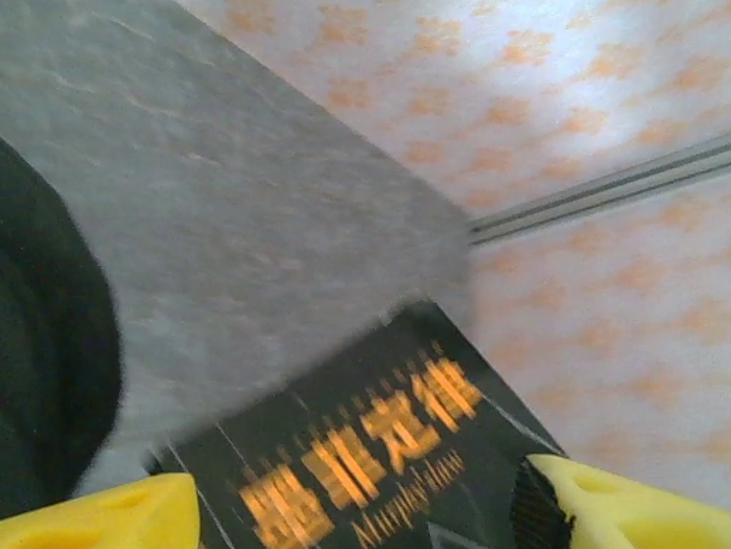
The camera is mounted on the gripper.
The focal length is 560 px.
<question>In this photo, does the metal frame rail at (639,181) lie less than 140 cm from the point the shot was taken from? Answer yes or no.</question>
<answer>Yes.</answer>
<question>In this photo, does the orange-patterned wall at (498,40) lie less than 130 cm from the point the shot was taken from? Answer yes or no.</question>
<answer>Yes.</answer>
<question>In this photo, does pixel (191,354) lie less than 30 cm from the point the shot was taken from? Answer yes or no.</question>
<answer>No.</answer>
